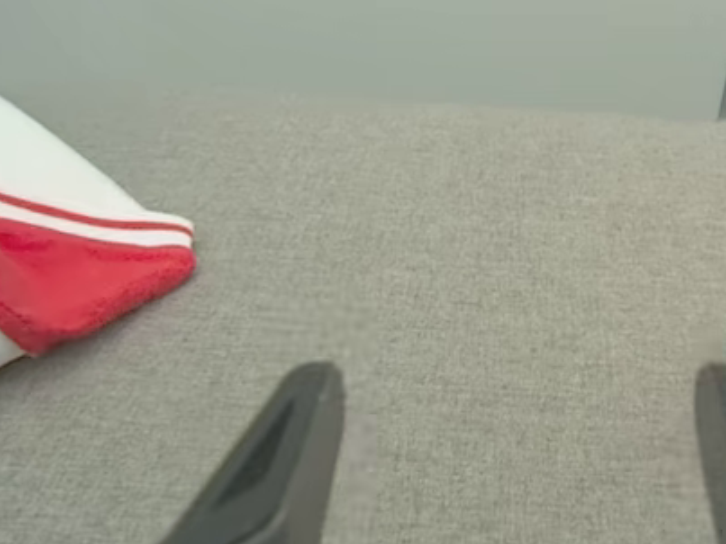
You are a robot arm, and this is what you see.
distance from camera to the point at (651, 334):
26 centimeters
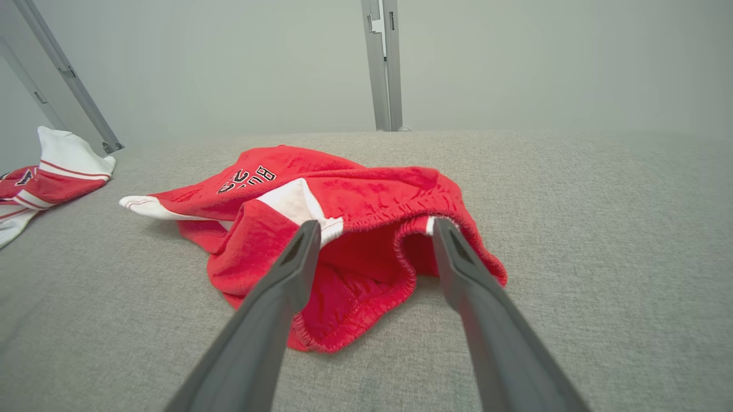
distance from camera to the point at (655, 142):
32 centimeters
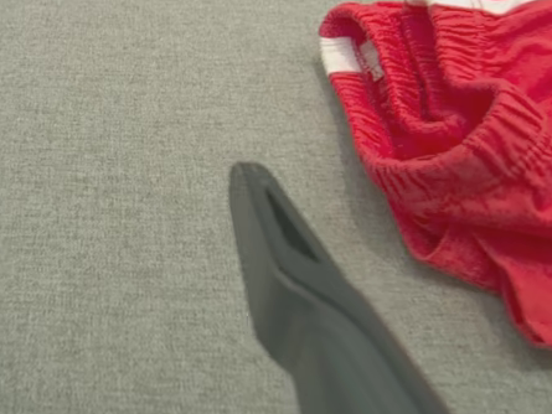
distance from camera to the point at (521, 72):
24 centimeters
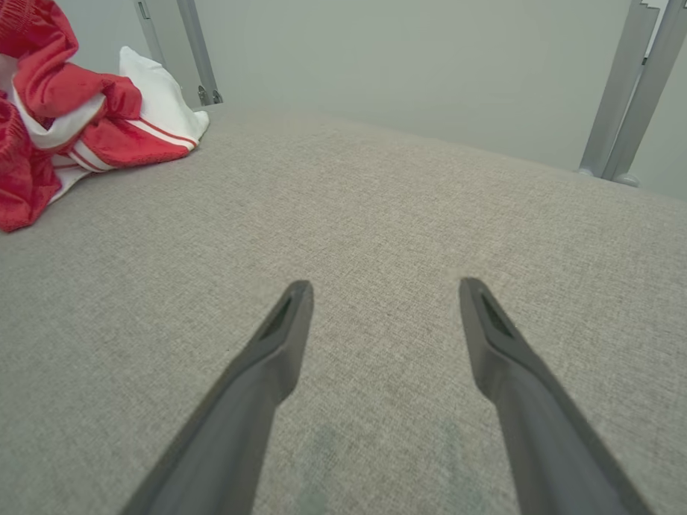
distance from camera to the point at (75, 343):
20 centimeters
